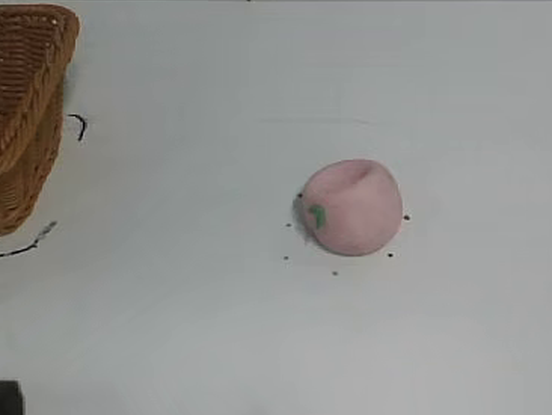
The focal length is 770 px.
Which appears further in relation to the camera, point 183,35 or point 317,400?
point 183,35

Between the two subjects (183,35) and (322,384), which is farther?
(183,35)

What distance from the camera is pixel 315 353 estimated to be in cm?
41.7

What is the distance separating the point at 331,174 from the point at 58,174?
195 millimetres

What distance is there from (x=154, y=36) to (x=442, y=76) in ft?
0.804

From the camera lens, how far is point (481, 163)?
524mm

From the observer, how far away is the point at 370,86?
0.596 m

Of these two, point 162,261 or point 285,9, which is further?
point 285,9

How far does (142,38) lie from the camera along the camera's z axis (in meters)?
0.668

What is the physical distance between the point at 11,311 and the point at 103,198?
0.103 metres

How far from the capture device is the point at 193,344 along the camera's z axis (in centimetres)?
42.8

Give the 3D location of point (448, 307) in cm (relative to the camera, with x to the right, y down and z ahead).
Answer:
(9.8, 5.7, 43.5)

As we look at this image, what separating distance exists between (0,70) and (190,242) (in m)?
0.215

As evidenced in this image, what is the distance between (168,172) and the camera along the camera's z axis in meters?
0.539

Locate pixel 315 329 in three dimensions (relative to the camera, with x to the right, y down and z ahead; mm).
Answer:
(22, 69, 429)

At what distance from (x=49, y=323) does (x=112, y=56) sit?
278mm

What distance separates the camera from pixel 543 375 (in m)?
0.397

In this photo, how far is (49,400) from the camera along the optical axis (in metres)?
0.410

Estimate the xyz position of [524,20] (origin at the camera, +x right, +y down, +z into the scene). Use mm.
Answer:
(208, -156, 650)

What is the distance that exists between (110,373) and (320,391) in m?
0.114

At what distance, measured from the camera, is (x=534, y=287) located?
1.448 feet
